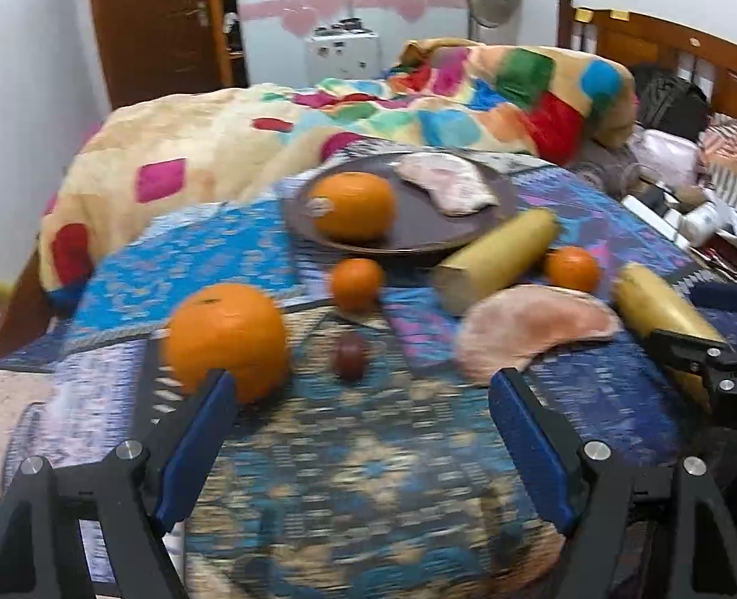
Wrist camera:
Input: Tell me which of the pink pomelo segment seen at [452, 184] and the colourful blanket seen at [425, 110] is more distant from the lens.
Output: The colourful blanket
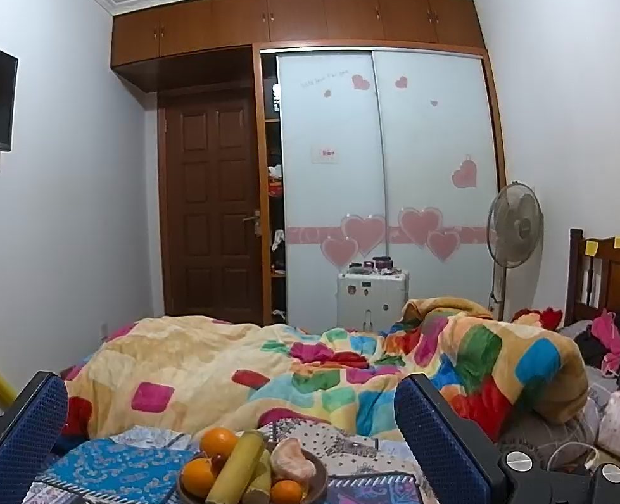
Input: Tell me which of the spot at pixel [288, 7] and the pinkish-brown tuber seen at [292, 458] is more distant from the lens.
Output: The spot at pixel [288, 7]
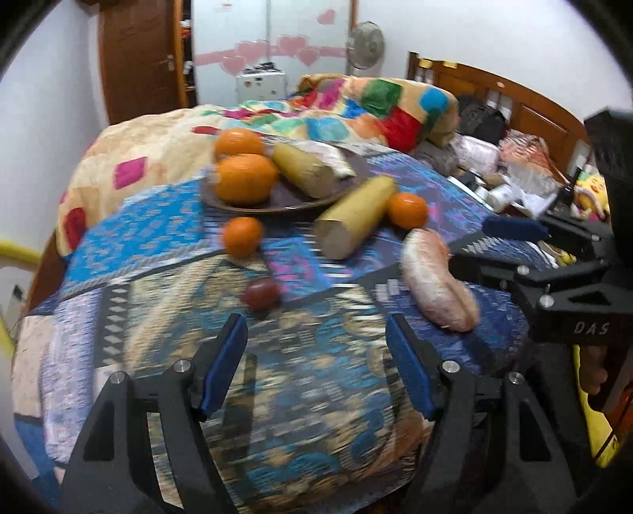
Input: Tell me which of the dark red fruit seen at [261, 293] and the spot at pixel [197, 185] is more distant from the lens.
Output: The spot at pixel [197, 185]
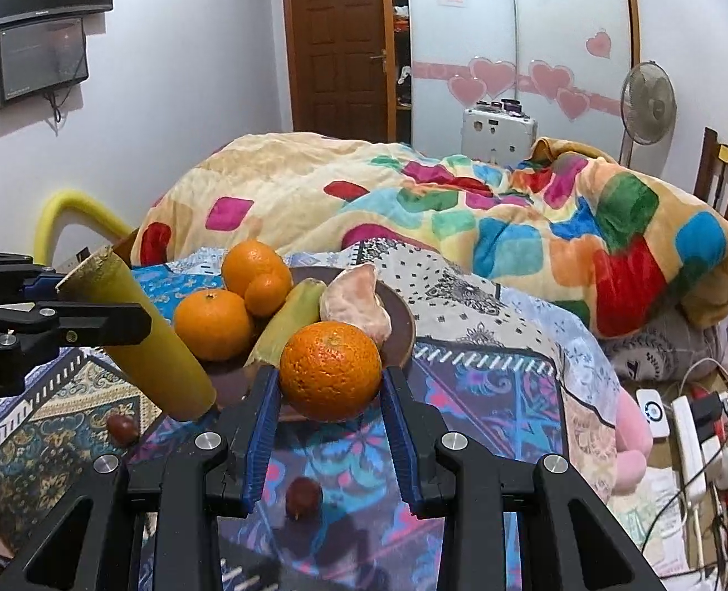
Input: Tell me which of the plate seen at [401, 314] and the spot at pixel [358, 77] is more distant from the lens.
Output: The spot at pixel [358, 77]
